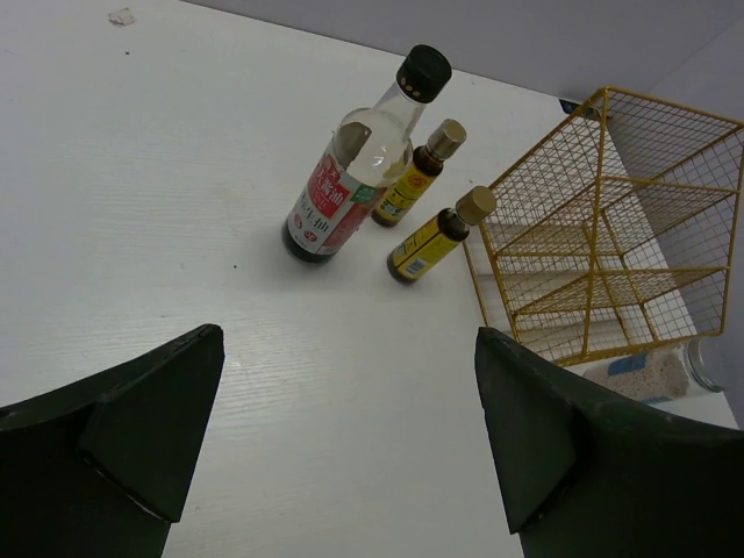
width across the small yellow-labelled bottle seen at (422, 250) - 4 cm
